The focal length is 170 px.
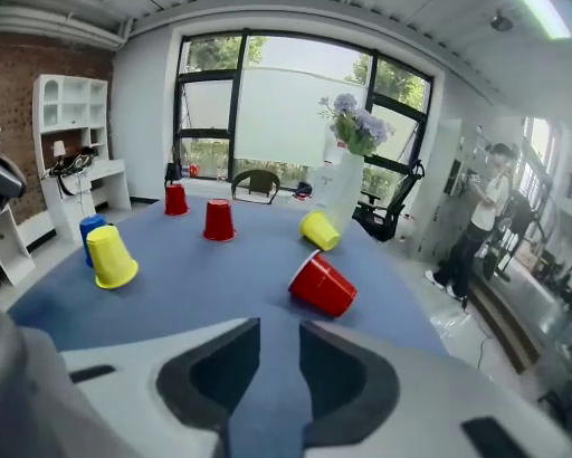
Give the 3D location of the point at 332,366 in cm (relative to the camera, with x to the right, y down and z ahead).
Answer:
(2.4, 6.9, 6.8)

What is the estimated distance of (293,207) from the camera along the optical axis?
6.030 ft

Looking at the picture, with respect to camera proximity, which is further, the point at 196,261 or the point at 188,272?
the point at 196,261

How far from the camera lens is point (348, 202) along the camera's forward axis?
380mm

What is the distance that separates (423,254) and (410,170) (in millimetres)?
1327

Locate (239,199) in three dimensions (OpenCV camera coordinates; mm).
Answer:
(-496, -322, 1760)

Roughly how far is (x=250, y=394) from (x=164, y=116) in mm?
2826

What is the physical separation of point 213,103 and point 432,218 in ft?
10.661

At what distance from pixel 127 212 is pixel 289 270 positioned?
110.02 inches

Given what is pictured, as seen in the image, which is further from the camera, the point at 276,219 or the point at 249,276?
the point at 276,219

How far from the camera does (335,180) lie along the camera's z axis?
0.392 metres

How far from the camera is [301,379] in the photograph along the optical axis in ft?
0.446

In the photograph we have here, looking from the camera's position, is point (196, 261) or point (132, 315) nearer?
point (132, 315)

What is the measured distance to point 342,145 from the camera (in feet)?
5.505

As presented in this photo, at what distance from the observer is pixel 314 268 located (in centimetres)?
20.8

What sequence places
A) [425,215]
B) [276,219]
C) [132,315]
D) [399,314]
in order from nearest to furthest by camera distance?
[132,315], [399,314], [276,219], [425,215]

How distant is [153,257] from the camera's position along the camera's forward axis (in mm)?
255

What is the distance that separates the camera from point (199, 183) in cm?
217.6

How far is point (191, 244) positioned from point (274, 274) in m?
0.183

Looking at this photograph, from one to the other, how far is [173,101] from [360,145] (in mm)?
2820

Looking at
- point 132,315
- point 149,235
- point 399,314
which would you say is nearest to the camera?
point 132,315

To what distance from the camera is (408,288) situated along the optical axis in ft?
0.952

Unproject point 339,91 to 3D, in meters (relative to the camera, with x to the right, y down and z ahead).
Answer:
(0.722, -1.852, 1.881)
